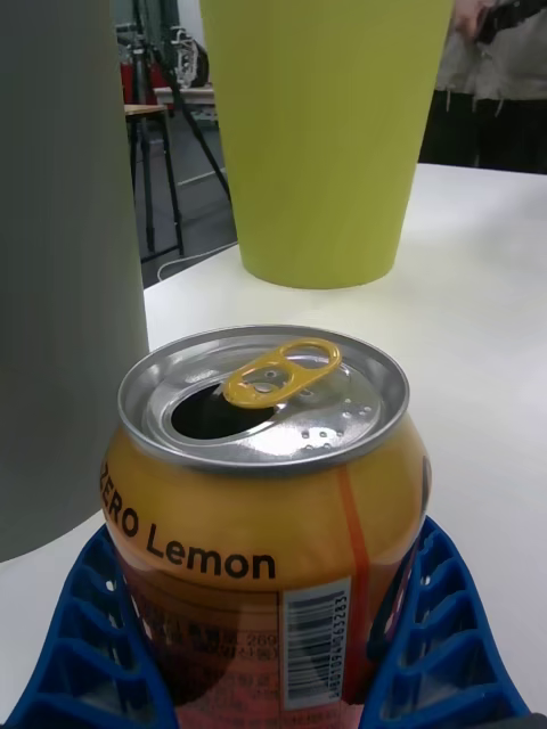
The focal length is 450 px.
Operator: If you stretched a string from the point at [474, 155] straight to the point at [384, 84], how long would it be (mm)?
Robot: 1082 mm
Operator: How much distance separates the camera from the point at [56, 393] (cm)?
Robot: 17.2 cm
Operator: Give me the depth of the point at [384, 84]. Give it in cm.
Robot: 30.7 cm
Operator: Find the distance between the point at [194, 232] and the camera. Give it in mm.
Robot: 2720 mm
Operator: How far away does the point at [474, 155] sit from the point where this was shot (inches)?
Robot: 47.4 in
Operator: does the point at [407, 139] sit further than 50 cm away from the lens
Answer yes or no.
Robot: No
